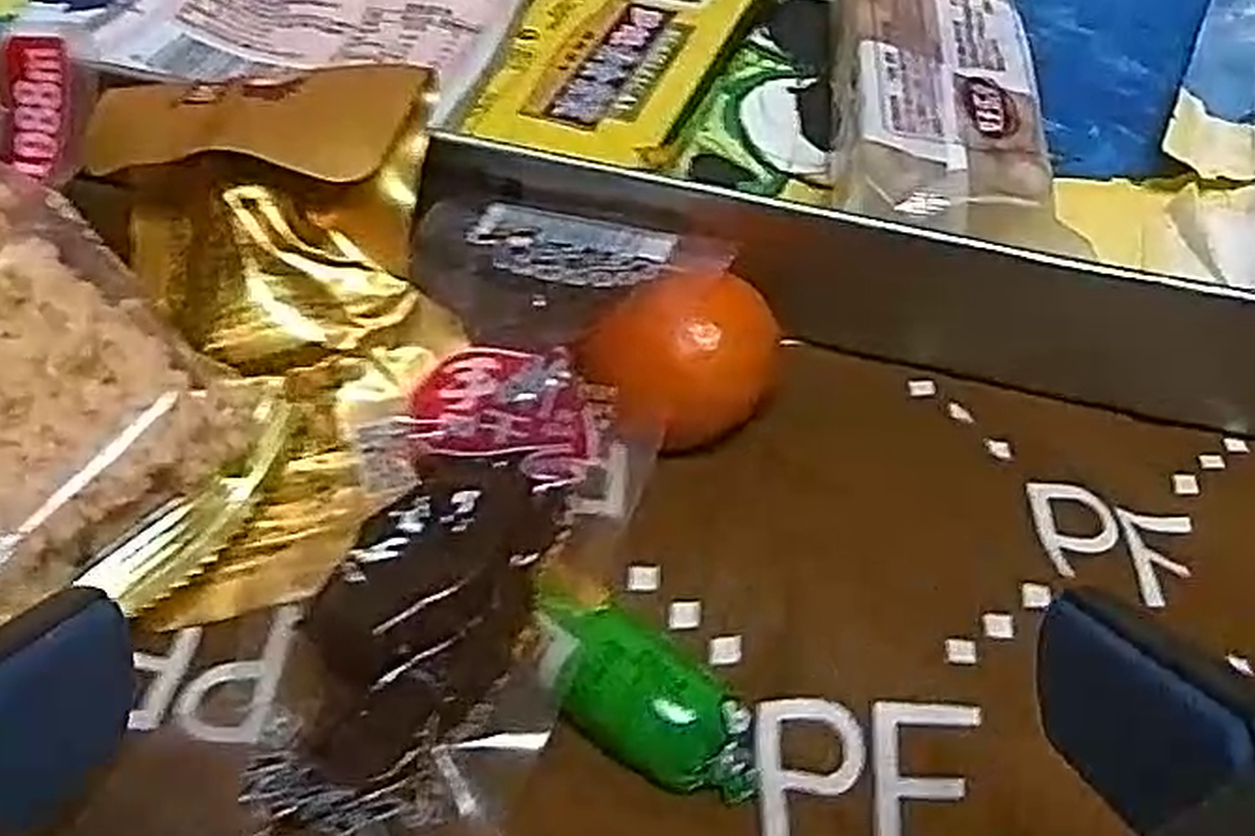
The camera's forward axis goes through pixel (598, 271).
**Report the vector from the camera to the green candy as three numbers in m, with axes x forward, y right, z up.**
(0.192, 0.004, -0.057)

